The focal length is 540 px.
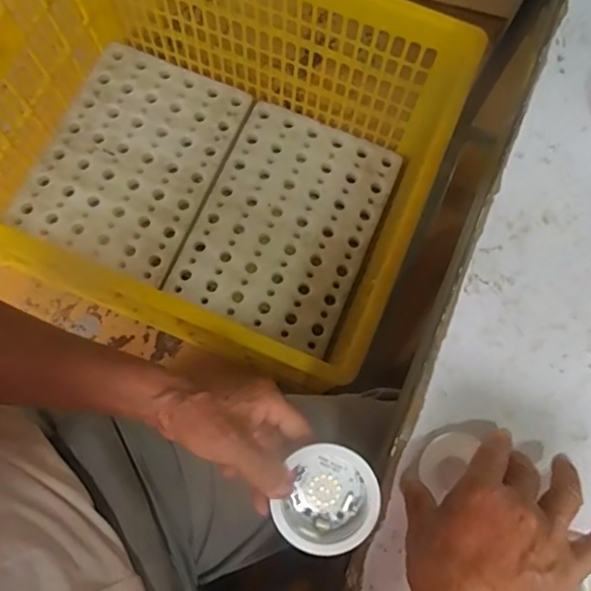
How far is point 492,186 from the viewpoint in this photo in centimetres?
45.6

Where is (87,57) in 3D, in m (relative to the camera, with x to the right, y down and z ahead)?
(-0.491, -0.562, 1.280)

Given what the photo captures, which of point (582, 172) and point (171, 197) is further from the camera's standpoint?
point (171, 197)

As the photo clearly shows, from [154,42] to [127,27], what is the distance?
0.067 meters

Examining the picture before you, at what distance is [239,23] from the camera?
1113 mm

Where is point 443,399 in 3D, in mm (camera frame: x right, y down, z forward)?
(112, 78, 408)

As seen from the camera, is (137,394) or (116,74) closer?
(137,394)

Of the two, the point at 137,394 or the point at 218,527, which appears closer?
the point at 137,394

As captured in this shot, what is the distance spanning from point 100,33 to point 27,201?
16.96 inches

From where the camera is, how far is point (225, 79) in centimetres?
129.5

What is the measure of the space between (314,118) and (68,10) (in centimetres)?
57.5

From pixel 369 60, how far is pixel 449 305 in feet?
2.494

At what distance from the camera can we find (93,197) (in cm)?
121.4

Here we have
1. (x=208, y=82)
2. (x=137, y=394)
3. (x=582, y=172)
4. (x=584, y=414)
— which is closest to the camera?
(x=137, y=394)

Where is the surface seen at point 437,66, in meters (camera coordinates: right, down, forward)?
(0.258, -0.415, 0.985)

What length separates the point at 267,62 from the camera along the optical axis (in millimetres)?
1188

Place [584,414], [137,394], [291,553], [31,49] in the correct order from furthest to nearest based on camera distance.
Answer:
1. [31,49]
2. [291,553]
3. [584,414]
4. [137,394]

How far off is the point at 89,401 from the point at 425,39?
85.4cm

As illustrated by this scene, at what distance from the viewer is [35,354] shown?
350mm

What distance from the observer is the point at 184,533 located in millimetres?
476

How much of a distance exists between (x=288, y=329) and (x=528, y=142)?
29.34 inches

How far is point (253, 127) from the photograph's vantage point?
1271mm

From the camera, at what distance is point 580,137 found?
1.540 ft
